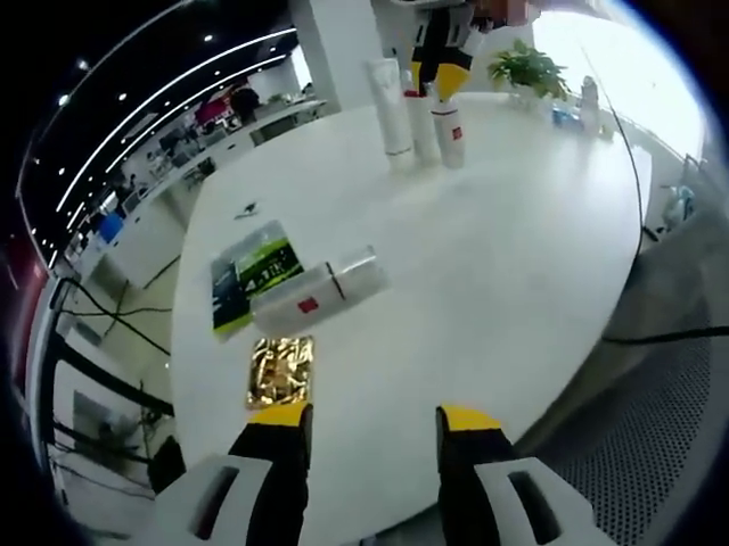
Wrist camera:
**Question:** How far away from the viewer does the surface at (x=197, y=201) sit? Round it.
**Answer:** 54 centimetres

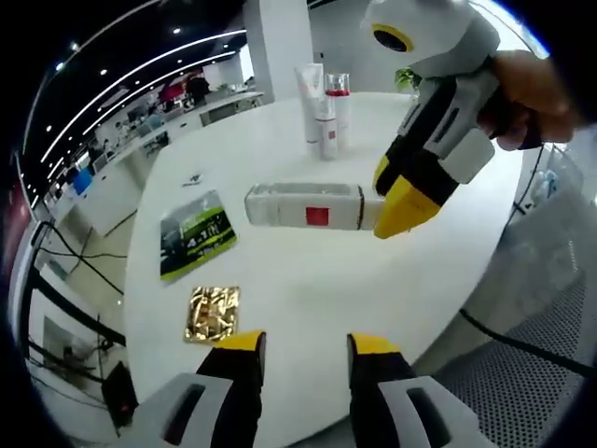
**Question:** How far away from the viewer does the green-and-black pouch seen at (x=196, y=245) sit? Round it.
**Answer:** 23 centimetres

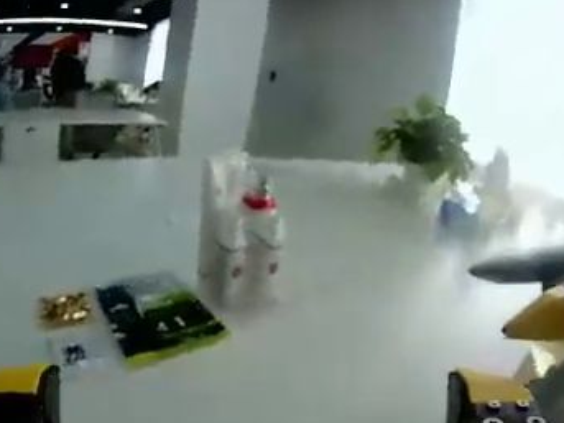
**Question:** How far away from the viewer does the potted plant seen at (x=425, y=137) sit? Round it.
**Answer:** 111 centimetres

